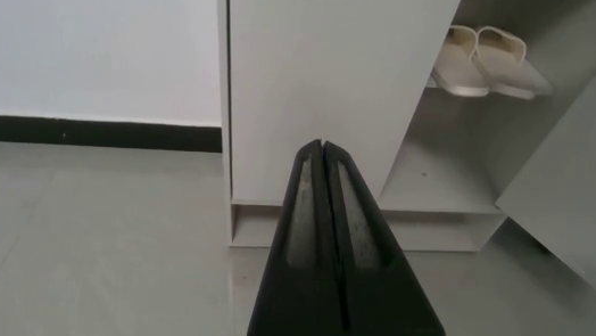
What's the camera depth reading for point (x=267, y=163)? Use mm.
Its depth is about 436 millimeters.
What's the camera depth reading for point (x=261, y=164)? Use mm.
Its depth is about 437 millimeters.
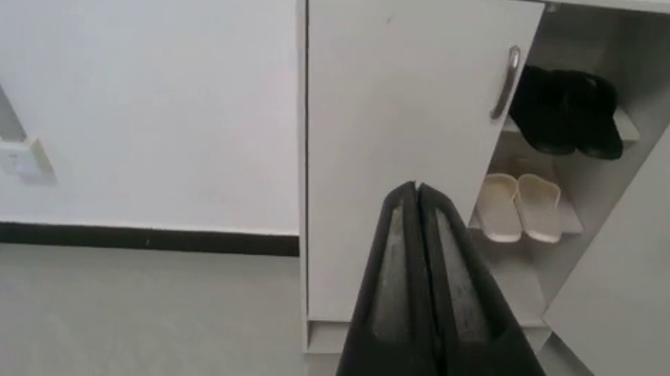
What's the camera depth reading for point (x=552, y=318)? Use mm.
Its depth is about 704 millimeters.
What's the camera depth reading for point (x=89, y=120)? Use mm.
Its depth is about 755 millimeters.
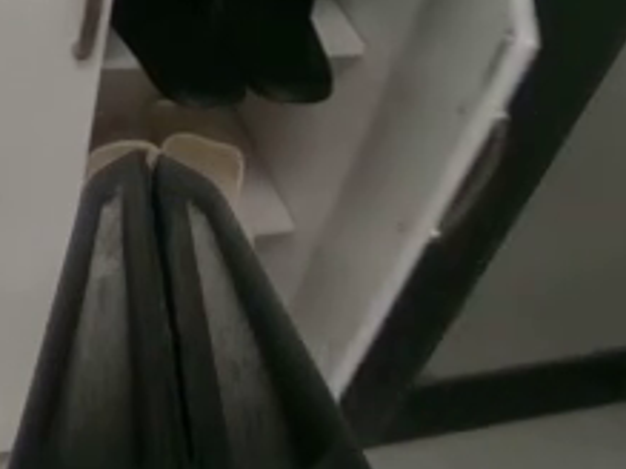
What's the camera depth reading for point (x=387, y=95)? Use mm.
Its depth is about 613 millimeters.
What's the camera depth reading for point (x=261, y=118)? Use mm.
Its depth is about 782 millimeters.
